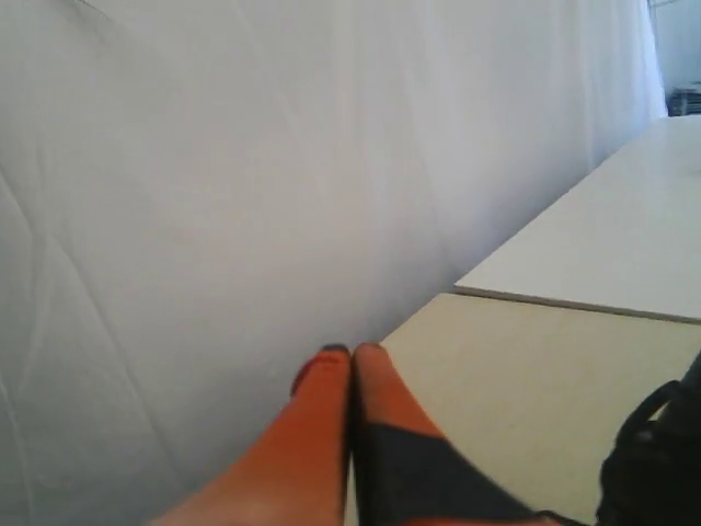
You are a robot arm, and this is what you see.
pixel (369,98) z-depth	0.85m
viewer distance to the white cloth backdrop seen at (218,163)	0.72m
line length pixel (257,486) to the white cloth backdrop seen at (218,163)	0.68m
